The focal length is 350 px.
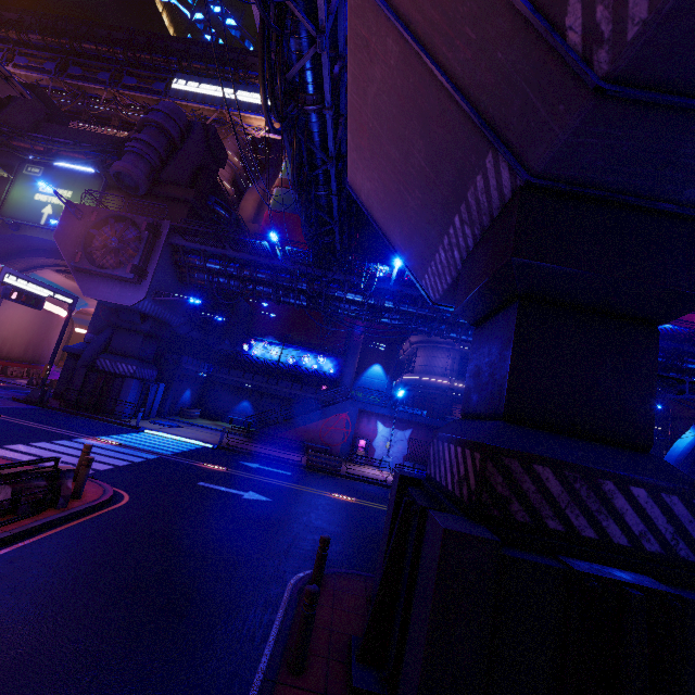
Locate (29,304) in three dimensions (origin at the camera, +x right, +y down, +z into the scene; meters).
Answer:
(-18.84, -2.54, 20.61)

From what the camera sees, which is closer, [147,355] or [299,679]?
[299,679]

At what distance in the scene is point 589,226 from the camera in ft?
16.4

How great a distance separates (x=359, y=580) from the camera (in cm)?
801

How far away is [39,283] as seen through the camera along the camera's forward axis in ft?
68.6

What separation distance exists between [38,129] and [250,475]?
41022 millimetres

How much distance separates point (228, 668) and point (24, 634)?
2788 mm

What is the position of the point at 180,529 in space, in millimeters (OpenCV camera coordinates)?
(-4328, 4723, 9023)

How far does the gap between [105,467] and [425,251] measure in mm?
13402

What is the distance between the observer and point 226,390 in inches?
1363

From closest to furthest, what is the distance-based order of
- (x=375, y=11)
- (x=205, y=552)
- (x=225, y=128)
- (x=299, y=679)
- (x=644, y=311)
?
(x=299, y=679) < (x=644, y=311) < (x=375, y=11) < (x=205, y=552) < (x=225, y=128)

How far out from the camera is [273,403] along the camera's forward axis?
34375 mm

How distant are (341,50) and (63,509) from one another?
54.3 ft

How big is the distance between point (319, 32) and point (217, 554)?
46.5 ft

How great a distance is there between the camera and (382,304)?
2373cm

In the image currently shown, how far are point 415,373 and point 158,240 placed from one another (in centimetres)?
2604

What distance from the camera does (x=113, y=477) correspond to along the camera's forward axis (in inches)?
467

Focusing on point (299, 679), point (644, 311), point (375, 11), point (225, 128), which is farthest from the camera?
point (225, 128)

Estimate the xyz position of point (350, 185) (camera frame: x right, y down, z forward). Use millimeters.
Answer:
(88, -5256, 11250)

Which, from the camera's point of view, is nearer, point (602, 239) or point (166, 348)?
point (602, 239)

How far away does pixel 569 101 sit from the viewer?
3.90 metres

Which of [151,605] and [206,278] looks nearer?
[151,605]

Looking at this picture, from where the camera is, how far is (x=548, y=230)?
5.00m
